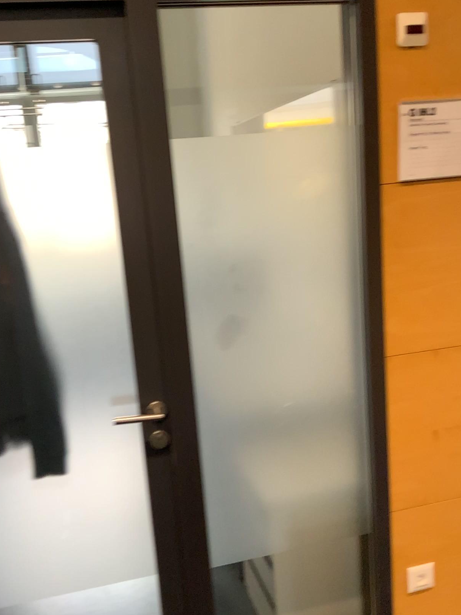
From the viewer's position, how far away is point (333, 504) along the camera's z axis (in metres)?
1.98

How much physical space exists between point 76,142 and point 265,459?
1030mm

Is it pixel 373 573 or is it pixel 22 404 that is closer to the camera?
pixel 22 404

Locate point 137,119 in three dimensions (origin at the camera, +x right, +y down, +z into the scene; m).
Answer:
(-0.23, -0.47, 1.49)

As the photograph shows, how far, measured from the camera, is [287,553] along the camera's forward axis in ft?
6.57

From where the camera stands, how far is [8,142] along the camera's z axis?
146 centimetres

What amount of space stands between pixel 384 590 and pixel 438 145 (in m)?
1.38

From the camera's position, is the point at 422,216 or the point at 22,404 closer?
the point at 22,404

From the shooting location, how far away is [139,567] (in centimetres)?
176

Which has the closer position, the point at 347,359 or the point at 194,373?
the point at 194,373

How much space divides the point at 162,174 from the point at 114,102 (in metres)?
0.21

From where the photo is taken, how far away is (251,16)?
11.8 feet

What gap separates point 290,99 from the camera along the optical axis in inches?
131

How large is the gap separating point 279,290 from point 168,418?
1.54 feet

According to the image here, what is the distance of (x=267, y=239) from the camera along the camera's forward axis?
1665mm

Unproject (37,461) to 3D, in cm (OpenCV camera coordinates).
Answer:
(-53, 42, 164)

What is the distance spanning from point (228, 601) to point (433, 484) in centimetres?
96

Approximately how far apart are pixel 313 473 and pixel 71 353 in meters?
0.82

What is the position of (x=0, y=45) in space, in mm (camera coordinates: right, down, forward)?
(-544, -619, 1406)

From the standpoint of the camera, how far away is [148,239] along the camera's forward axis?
5.10 feet

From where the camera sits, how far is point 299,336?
5.71 feet

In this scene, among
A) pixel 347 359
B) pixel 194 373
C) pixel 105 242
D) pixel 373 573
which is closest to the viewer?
pixel 105 242

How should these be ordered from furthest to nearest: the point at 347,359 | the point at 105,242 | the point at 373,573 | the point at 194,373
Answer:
the point at 373,573 > the point at 347,359 > the point at 194,373 > the point at 105,242
